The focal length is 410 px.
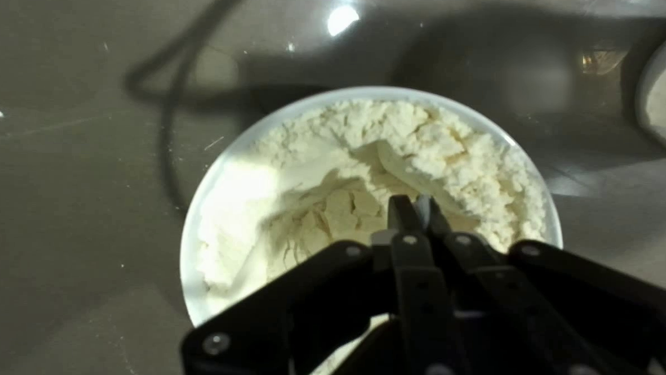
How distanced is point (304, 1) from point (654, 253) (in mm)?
252

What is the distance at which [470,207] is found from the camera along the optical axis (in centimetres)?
18.2

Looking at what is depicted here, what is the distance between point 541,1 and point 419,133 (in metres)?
0.11

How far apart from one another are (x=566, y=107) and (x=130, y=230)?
26.4cm

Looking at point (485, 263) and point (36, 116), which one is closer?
point (485, 263)

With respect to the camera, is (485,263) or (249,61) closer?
(485,263)

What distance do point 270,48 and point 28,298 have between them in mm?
222

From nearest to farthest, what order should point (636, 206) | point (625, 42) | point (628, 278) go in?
point (628, 278) < point (625, 42) < point (636, 206)

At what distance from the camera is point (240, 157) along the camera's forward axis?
18.2cm

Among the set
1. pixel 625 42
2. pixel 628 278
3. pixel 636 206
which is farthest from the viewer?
pixel 636 206

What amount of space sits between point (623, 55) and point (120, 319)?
0.34m

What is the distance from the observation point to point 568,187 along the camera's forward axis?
0.24 m

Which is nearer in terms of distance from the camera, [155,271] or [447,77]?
[447,77]

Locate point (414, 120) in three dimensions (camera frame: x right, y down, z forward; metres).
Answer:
(0.036, -0.029, 0.179)

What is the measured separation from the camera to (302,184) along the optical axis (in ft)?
0.64

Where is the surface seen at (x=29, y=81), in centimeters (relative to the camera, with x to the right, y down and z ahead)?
(-16.6, -5.8, 22.8)

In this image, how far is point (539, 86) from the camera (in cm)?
22.1

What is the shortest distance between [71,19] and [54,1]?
0.01 meters

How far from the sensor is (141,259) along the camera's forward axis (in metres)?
0.26

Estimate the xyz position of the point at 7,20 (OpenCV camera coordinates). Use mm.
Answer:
(-171, -88, 219)

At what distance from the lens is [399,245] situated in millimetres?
126

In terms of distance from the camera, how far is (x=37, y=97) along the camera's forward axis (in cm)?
23.0

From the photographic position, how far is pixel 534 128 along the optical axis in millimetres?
228
